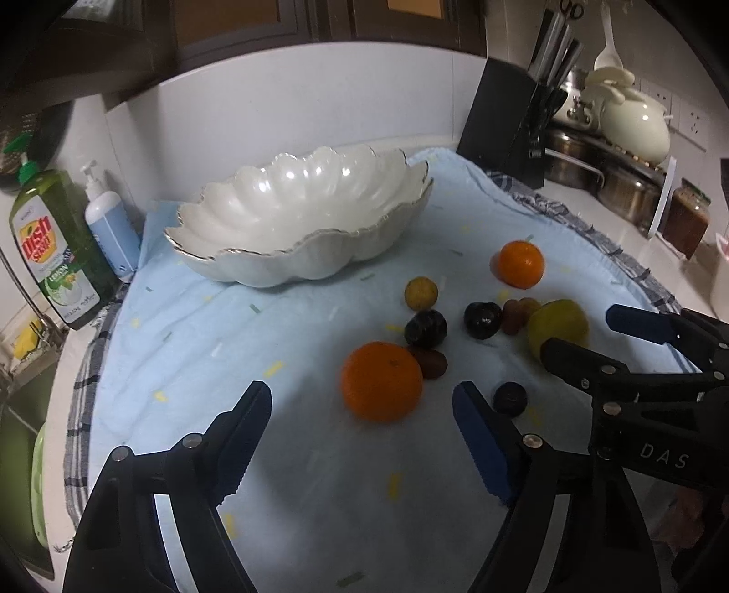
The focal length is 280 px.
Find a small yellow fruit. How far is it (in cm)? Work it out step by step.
Pixel: (420, 293)
Endpoints: (404, 298), (438, 288)
Apparent size = sqrt((438 - 404)**2 + (298 - 288)**2) = 35 px
True size ~ 2.7 cm
Depth = focal length * true size / apparent size = 280 * 2.7 / 35 = 21.6 cm
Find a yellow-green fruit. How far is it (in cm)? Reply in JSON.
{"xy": [558, 322], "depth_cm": 14.3}
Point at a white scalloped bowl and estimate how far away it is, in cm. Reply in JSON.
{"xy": [255, 269], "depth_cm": 18.5}
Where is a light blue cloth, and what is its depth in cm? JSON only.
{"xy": [192, 347], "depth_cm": 20.0}
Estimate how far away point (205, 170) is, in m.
0.33
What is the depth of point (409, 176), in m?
0.28
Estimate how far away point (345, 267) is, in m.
0.26
